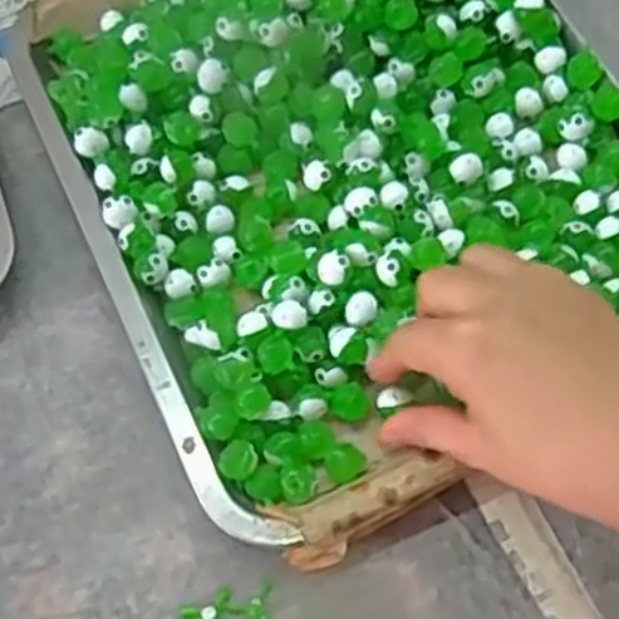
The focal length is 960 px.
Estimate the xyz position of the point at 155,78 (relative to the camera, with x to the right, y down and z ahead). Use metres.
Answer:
(-0.072, -0.107, 0.454)

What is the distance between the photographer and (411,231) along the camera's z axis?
41.9 cm

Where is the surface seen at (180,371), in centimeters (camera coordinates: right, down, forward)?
(-5.4, 2.6, 40.0)

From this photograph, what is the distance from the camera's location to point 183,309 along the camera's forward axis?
417 mm

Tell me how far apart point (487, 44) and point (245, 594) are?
278 mm

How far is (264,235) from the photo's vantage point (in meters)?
0.425

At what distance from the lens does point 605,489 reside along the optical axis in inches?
12.30

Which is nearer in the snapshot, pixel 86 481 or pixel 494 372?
pixel 494 372

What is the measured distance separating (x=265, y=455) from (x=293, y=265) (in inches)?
3.28

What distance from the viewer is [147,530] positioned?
38.5 cm

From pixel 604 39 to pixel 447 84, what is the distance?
3.27 inches

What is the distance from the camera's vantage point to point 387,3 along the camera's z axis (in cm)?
45.7

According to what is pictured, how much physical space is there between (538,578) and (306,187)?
197 millimetres

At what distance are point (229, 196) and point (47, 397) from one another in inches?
4.78

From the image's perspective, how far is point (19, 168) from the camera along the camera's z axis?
46.8 cm

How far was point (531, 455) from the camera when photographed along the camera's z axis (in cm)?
32.1

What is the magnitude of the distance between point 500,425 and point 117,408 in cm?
17.1

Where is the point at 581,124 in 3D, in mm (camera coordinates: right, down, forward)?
(123, -82, 435)

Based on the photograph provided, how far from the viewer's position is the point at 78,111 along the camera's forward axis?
17.76 inches
